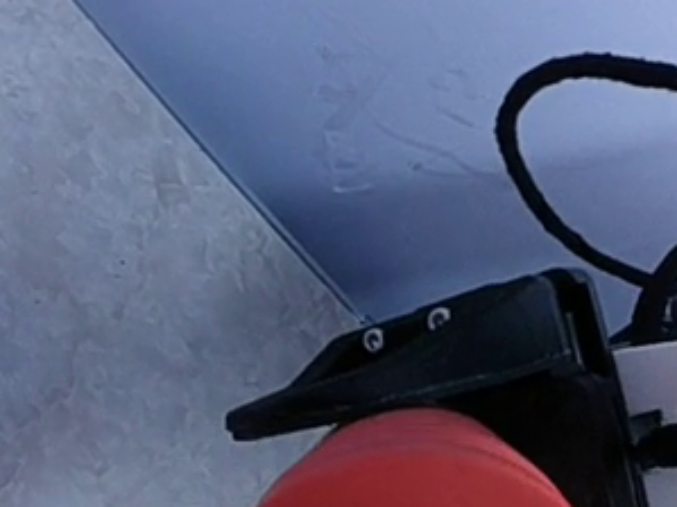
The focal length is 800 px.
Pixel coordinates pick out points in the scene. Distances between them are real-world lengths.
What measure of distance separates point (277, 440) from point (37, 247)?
7.42 inches

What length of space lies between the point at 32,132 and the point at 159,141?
0.119 meters

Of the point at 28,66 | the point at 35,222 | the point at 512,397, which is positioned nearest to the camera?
the point at 512,397

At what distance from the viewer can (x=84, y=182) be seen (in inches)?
19.79

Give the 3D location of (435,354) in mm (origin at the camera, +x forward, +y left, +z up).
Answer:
(166, -20, -21)

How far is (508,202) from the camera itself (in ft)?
2.190

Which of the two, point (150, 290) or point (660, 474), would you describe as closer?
point (660, 474)

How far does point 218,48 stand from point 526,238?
0.315 m

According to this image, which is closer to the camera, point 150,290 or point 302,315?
point 150,290

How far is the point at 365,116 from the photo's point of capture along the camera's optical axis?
671 millimetres

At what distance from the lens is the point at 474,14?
0.611 metres

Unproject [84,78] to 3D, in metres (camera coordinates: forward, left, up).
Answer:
(0.562, 0.188, 0.127)

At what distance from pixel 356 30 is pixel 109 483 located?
41.7cm

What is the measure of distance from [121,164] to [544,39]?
33.7 centimetres

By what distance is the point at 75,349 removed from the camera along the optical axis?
1.379 feet

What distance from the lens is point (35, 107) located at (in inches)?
19.79

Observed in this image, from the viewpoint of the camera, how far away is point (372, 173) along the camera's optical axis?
0.690m

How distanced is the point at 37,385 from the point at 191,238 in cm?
19.3

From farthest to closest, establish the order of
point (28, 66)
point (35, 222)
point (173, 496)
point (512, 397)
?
point (28, 66) > point (35, 222) > point (173, 496) > point (512, 397)

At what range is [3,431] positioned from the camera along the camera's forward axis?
1.165 ft

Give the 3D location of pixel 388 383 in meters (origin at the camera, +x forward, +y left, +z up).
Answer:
(0.162, -0.010, -0.027)

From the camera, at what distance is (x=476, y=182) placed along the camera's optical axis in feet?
2.191
